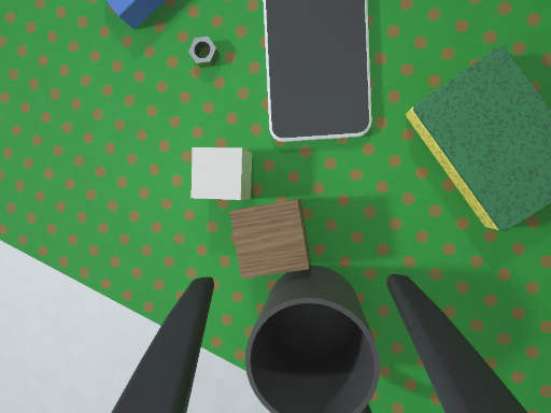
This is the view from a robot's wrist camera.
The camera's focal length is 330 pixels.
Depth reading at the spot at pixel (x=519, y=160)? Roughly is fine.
220 mm
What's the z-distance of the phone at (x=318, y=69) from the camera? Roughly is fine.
250 mm
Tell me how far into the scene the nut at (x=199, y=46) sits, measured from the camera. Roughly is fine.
264 mm
